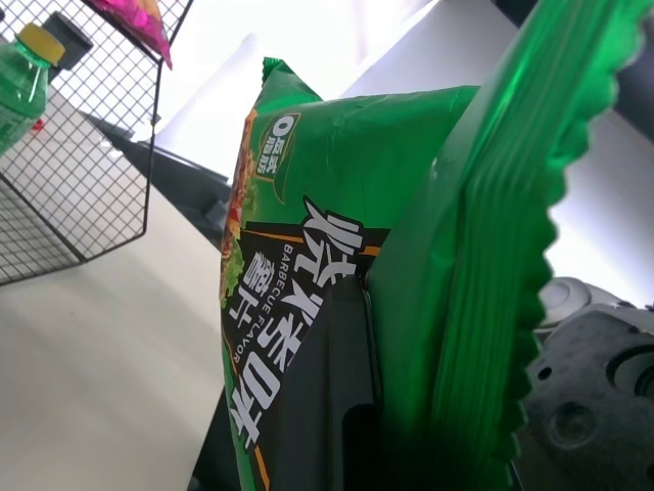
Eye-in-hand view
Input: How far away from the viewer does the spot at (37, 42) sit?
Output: 12 inches.
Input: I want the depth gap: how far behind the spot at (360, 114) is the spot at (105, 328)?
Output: 11 inches.
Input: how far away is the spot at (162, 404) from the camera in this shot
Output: 14 inches.
